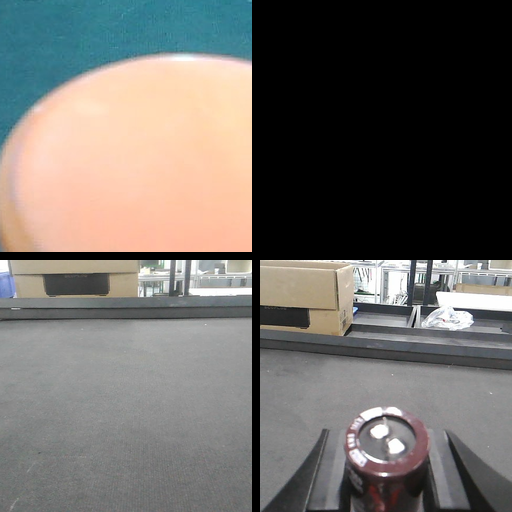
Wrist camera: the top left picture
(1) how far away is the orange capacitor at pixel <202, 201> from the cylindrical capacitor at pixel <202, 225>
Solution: 4 mm.
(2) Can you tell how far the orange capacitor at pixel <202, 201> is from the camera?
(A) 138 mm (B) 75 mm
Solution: B
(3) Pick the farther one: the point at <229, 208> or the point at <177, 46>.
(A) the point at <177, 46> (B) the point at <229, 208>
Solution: A
